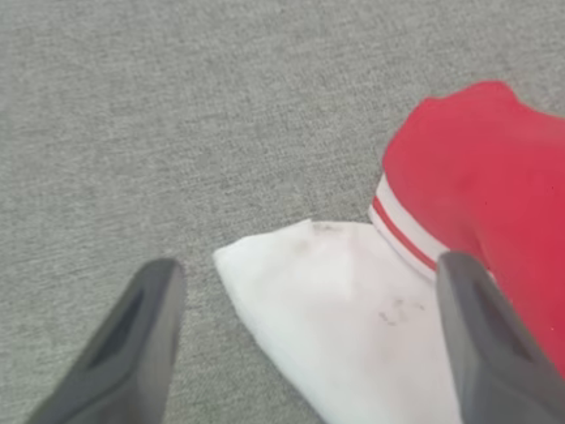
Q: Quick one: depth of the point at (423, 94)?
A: Close to 0.213 m.
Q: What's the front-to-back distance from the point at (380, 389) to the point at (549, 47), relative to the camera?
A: The point at (549, 47) is farther by 0.067 m.
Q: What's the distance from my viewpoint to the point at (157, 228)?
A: I'd estimate 0.194 m.
